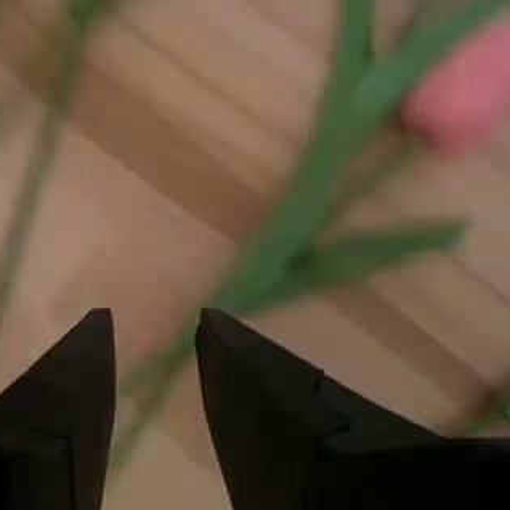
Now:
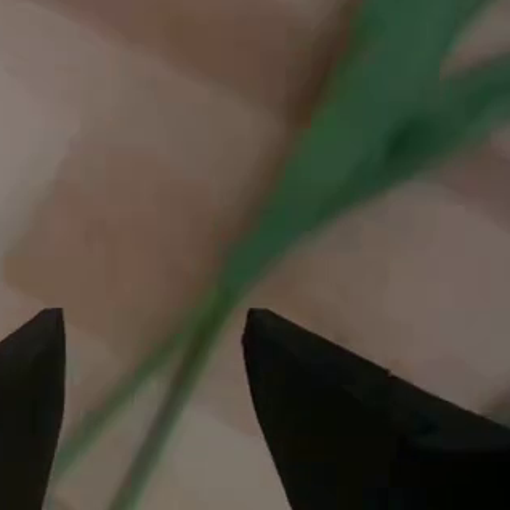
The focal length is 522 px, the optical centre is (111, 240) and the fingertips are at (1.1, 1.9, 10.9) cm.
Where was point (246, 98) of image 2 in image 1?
[213, 226]
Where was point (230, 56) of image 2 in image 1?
[207, 200]
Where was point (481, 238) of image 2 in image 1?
[359, 343]
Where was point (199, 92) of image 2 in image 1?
[185, 217]
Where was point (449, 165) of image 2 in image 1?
[340, 292]
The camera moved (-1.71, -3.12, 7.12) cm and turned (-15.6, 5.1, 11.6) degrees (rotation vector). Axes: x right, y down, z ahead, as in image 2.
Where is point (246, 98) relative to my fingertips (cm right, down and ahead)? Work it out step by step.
Match in image 1: (213, 226)
Lens distortion: small
With the camera's turn undone = (213, 226) rotated by (15.6, -5.1, -11.6) degrees = (150, 64)
Shift in x = 150 - 246 = -96 px
Pixels from centre = 150 - 111 = 39 px
Depth = (focal length * move right - pixels from centre * move ahead) / shift = (522 * (-1.71) - 39 * 7.12) / (-96) = (-892.62 - 277.68) / (-96) = -1170.3 / (-96) = 12.2 cm
Right of the camera = (x - centre x) * depth / focal length = (246 - 111) * 12.2 / 522 = 3.2 cm
Down from the camera = (y - centre y) * depth / focal length = (98 - 240) * 12.2 / 522 = -3.3 cm
From the fingertips = (right, down, depth) - fingertips = (3.2, -3.3, 12.2) - (1.1, 1.9, 10.9) = (2.1, -5.2, 1.3) cm
Would the fingertips close on that exact spot? no
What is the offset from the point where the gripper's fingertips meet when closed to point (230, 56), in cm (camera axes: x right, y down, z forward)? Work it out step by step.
Match in image 1: (207, 200)
Lens distortion: small
With the camera's turn undone = (207, 200) rotated by (15.6, -5.1, -11.6) degrees = (139, 37)
Shift in x = 139 - 230 = -91 px
Pixels from centre = 139 - 111 = 28 px
Depth = (focal length * move right - pixels from centre * move ahead) / shift = (522 * (-1.71) - 28 * 7.12) / (-91) = (-892.62 - 199.36) / (-91) = -1091.98 / (-91) = 12.0 cm
Right of the camera = (x - centre x) * depth / focal length = (230 - 111) * 12.0 / 522 = 2.7 cm
Down from the camera = (y - centre y) * depth / focal length = (56 - 240) * 12.0 / 522 = -4.2 cm
From the fingertips = (right, down, depth) - fingertips = (2.7, -4.2, 12.0) - (1.1, 1.9, 10.9) = (1.6, -6.1, 1.1) cm
Would the fingertips close on that exact spot? no
